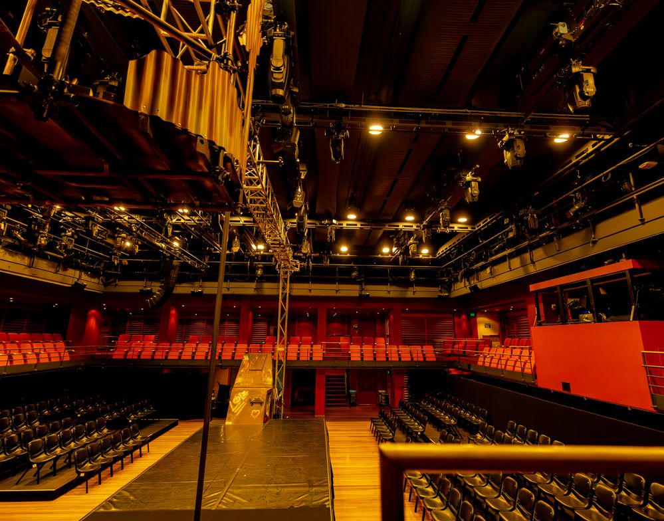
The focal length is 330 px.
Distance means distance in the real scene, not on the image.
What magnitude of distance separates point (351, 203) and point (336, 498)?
731cm

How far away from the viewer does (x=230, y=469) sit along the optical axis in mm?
4898

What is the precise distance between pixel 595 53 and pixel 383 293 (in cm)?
1151

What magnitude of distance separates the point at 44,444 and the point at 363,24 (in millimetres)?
9982

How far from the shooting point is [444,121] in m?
6.12

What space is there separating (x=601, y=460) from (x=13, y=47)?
8.42ft

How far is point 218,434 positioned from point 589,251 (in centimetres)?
922

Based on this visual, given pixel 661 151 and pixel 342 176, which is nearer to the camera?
pixel 661 151

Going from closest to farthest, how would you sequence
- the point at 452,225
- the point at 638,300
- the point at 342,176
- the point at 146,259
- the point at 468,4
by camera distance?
the point at 468,4
the point at 638,300
the point at 342,176
the point at 452,225
the point at 146,259

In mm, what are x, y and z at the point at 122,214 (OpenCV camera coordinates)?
(-5602, -1236, 8734)

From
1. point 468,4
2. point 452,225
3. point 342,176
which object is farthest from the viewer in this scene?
point 452,225

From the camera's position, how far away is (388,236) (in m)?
13.4

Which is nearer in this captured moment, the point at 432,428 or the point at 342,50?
the point at 342,50

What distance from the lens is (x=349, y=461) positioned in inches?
320

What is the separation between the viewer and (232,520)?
3.44 m

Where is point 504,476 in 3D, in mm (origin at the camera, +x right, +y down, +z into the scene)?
(2742, 3435, 5199)

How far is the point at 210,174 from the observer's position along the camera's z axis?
203 cm

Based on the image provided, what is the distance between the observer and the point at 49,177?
219 centimetres

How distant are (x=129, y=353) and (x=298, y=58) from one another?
12726mm

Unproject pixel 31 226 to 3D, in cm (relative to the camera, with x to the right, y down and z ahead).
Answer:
(-870, -99, 945)

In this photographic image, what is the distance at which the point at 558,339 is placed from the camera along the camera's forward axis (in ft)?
23.5

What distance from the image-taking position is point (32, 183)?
2.16m

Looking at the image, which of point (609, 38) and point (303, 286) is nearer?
point (609, 38)
